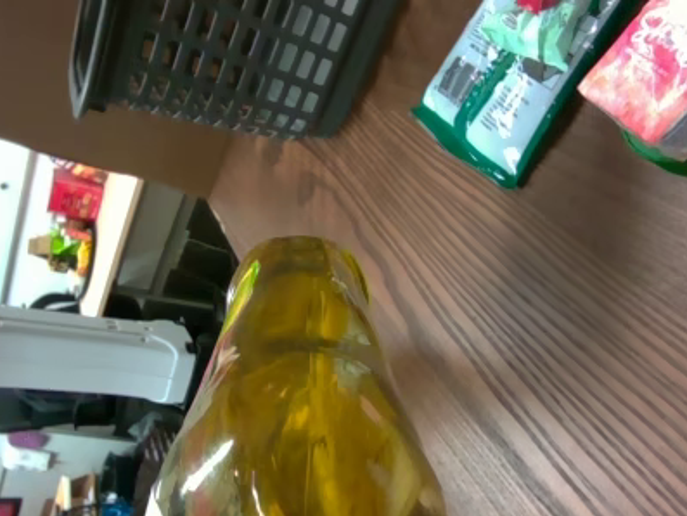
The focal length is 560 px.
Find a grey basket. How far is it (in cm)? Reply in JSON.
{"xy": [251, 66], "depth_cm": 55.8}
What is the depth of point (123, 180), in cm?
221.6
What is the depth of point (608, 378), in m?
0.33
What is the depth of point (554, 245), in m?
0.38
